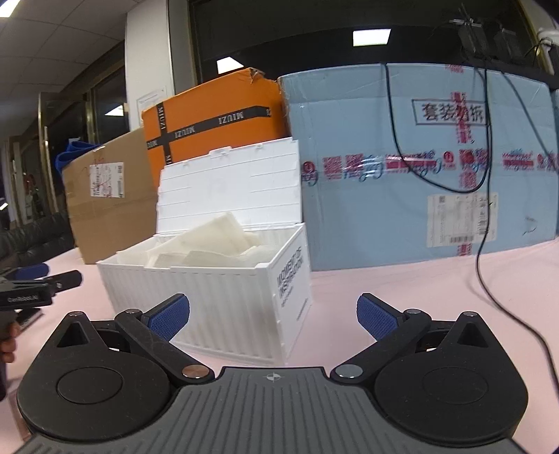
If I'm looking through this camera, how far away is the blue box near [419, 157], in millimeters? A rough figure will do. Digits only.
297
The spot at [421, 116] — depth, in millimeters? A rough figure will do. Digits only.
281
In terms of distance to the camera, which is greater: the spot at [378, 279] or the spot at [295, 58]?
spot at [295, 58]
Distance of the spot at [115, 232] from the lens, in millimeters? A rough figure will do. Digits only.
528
